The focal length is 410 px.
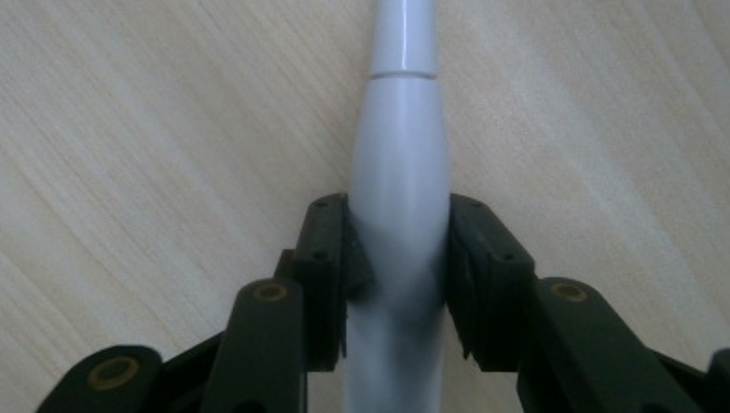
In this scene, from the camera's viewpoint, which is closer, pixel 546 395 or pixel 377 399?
pixel 546 395

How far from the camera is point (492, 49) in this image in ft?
0.347

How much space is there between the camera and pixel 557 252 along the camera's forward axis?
0.116m

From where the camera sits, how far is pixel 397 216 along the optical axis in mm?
82

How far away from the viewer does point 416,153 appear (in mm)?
81

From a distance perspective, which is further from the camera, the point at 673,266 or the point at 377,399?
the point at 673,266

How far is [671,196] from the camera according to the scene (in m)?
0.112

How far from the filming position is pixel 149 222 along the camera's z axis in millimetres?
116

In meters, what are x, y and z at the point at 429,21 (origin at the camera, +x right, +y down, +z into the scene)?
(0.013, -0.037, 0.080)

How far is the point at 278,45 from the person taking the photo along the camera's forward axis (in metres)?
0.106

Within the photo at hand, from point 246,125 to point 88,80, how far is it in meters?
0.046

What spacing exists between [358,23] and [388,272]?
66mm

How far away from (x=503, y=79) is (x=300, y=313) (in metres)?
0.082

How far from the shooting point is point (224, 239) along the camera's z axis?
11.7 centimetres

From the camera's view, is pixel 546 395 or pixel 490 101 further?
pixel 490 101

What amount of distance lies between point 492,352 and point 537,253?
4.9cm

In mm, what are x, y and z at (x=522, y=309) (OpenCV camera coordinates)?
(28, 18, 72)

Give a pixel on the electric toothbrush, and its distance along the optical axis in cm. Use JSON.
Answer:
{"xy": [397, 172], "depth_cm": 8.1}
